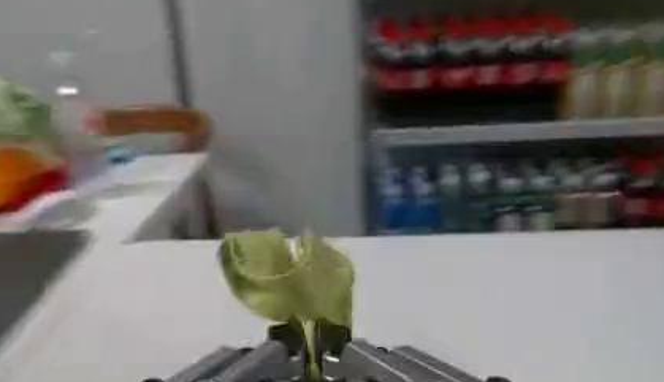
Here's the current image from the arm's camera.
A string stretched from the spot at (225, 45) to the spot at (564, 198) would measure 1.2m.
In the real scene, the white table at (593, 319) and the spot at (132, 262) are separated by 0.5m, point to point.
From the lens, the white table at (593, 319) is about 0.5m away.
